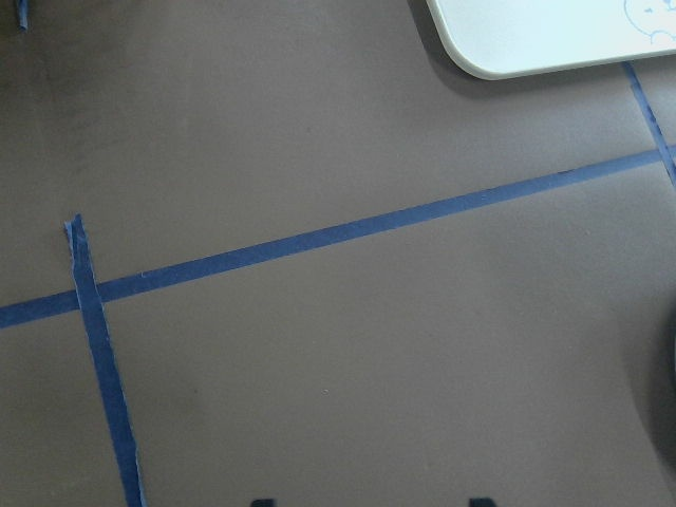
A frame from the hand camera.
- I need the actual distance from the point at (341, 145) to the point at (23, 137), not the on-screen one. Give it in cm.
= 16.7
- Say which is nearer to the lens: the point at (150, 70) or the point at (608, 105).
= point at (150, 70)
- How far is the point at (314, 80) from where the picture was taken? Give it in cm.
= 29.8
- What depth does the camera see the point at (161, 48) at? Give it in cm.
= 27.5
